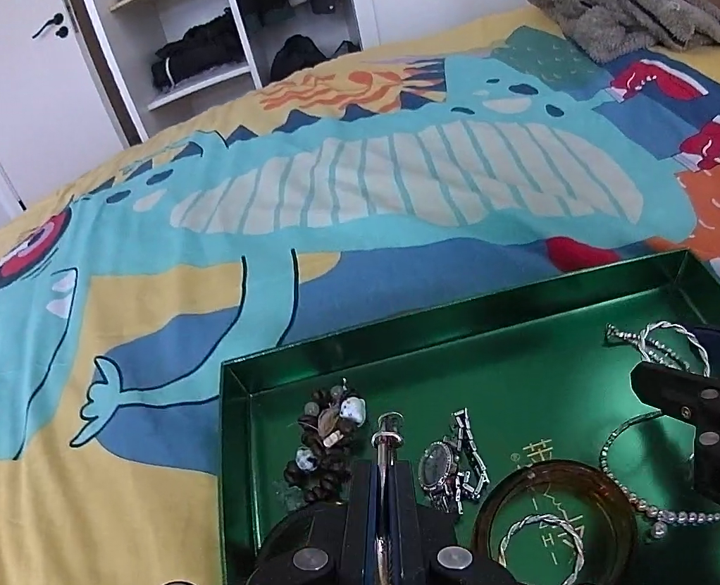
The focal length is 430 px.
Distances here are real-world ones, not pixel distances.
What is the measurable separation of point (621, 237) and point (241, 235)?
30.6cm

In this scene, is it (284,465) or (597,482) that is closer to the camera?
(597,482)

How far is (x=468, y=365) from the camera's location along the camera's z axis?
231mm

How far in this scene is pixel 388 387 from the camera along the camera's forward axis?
0.231 metres

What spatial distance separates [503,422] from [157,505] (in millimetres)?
194

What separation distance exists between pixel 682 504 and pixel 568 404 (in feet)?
0.270

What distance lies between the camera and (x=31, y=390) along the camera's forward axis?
11.64 inches

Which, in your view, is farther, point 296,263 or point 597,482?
point 296,263

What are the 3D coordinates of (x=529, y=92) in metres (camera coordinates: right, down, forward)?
(0.222, -0.279, 0.513)

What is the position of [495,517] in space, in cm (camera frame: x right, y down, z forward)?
(5.9, 9.7, 16.4)

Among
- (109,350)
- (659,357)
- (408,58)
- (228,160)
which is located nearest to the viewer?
(659,357)

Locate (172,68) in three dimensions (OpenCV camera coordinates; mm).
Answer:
(-612, -760, 1201)

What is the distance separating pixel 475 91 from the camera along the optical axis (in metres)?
0.536

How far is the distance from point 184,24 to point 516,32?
4.237ft

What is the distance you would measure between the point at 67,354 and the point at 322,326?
0.242m

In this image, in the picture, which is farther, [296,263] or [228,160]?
[228,160]

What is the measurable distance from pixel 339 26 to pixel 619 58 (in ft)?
3.711

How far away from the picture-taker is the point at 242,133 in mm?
583

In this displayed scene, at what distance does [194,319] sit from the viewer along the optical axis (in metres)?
0.306

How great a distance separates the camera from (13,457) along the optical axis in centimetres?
24.5

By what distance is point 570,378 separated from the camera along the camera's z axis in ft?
0.693

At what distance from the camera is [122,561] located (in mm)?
180

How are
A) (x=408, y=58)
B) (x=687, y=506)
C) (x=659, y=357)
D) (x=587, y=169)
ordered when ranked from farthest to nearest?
(x=408, y=58), (x=587, y=169), (x=659, y=357), (x=687, y=506)
